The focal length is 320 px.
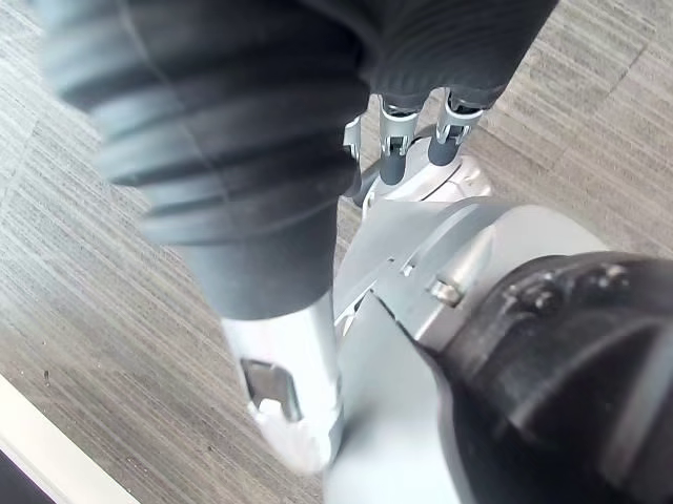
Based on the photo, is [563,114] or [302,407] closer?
[302,407]

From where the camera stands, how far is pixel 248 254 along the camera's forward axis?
0.179 ft

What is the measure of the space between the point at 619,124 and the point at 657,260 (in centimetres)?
63.2

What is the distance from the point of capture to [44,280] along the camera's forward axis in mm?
743

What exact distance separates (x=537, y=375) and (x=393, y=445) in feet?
0.123

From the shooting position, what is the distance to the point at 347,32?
51mm

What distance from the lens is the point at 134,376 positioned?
71.5 cm

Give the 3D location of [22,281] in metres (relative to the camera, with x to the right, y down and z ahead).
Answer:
(-0.743, 0.044, 0.756)

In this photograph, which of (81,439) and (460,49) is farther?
(81,439)

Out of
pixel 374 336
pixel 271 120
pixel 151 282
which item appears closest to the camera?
pixel 271 120

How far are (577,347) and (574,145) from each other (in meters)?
0.611

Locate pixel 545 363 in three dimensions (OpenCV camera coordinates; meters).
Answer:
(0.051, 0.023, 0.074)

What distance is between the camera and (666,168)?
1.645ft

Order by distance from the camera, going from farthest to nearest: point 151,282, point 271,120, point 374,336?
point 151,282
point 374,336
point 271,120

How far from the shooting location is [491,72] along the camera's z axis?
8.4cm

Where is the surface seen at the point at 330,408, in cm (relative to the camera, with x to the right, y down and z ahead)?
(0.0, 3.4, 7.5)

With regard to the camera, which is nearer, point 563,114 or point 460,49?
point 460,49

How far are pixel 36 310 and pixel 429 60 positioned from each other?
101.0 centimetres

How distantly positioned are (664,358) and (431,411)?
46 millimetres

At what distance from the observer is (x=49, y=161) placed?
0.716 meters

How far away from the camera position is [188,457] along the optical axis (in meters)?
0.704

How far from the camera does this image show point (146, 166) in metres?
0.048

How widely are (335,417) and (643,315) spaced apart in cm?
7.1
